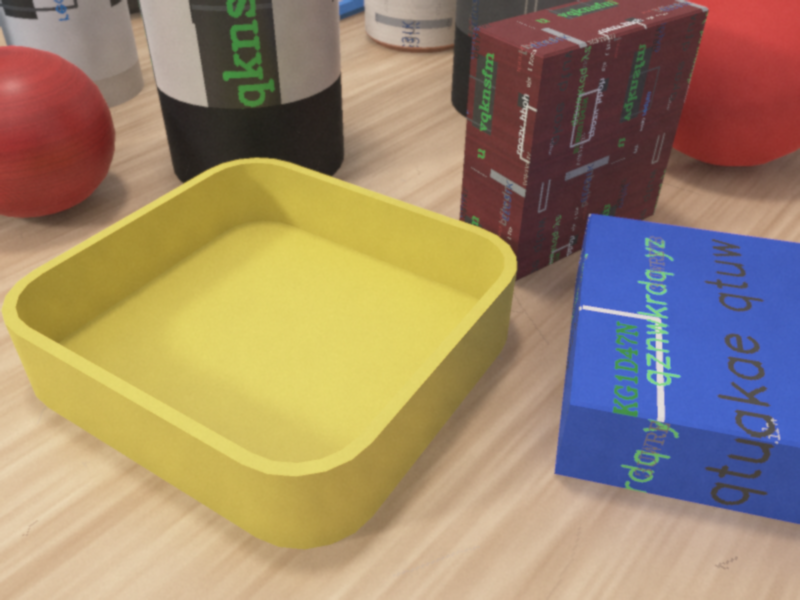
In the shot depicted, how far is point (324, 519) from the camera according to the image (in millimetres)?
170

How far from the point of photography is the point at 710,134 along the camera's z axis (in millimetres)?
297

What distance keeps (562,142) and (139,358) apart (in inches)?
5.81

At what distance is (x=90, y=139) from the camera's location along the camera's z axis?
26.8 centimetres

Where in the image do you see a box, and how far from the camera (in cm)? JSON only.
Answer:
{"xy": [573, 119], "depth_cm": 23.1}

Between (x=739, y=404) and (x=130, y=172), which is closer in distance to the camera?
(x=739, y=404)

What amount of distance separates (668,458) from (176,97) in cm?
21.6

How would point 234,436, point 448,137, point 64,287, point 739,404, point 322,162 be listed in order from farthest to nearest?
point 448,137, point 322,162, point 64,287, point 234,436, point 739,404

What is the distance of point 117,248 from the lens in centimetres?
23.5

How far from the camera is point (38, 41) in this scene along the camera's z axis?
13.37 inches

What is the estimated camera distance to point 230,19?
25.5 centimetres

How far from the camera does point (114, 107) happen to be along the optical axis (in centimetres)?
36.8

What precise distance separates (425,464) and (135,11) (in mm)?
401

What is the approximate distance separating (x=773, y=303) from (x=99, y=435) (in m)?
0.19

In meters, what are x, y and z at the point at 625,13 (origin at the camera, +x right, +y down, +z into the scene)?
(0.073, -0.093, 0.238)

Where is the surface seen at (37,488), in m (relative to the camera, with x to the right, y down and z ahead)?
(-0.093, 0.049, 0.189)

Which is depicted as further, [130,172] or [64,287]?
[130,172]

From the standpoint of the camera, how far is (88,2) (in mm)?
337
